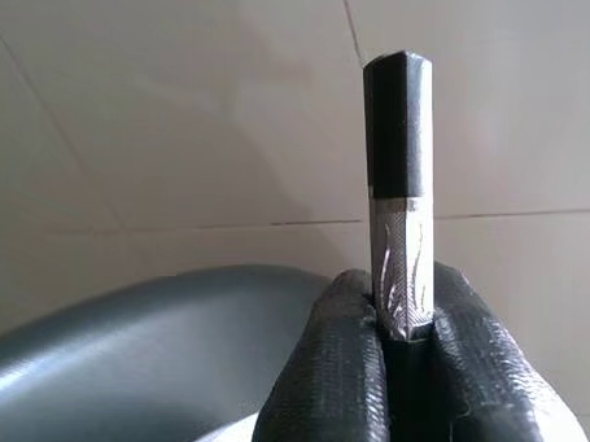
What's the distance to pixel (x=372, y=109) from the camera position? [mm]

76 mm

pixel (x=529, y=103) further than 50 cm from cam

no

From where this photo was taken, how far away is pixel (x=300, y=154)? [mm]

339 mm

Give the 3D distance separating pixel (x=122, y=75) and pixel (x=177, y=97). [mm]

40 mm

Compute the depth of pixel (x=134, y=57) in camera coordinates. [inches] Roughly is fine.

14 in

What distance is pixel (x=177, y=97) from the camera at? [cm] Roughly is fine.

35 cm

